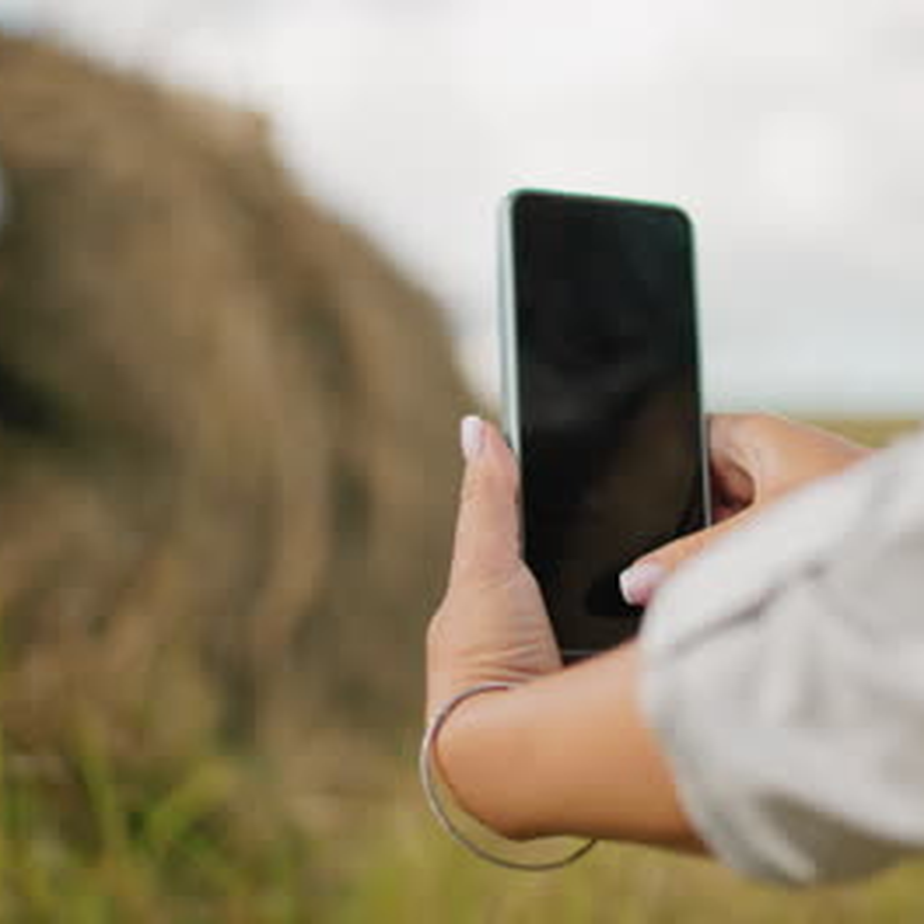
How far is the smartphone at pixel (x=600, y=397) from me, looking through this camera?
0.769 meters
Which of the gold bracelet at pixel (x=439, y=803) and pixel (x=708, y=610) is at the front, depth-wise?
Pixel (x=708, y=610)
Work out how far pixel (x=372, y=547) is from the camera's viewpoint.
3.093 meters
Tell me whether pixel (x=113, y=278) is closer to the camera than pixel (x=575, y=617). Yes or no?
No
